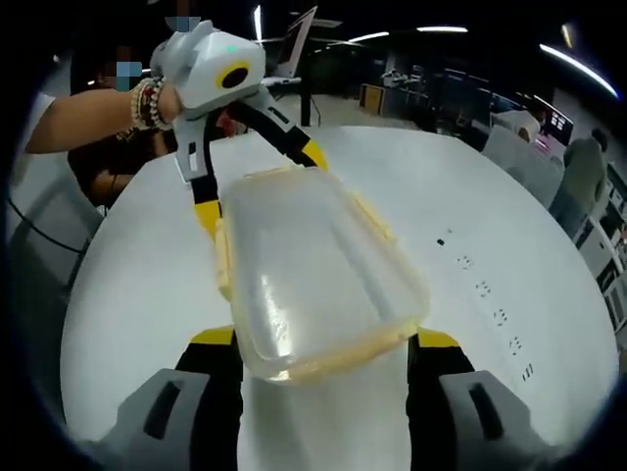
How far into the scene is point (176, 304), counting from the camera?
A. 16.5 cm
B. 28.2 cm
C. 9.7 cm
A.
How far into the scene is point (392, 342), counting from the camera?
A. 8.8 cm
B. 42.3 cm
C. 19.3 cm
A.
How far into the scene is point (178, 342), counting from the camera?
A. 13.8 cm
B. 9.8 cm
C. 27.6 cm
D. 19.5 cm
A.
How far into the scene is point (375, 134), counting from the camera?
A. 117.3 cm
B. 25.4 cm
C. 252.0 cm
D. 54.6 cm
D.
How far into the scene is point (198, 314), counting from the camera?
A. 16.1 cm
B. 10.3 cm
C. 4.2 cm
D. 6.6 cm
A.
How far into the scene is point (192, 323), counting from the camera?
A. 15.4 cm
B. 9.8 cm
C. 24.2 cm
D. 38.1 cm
A.
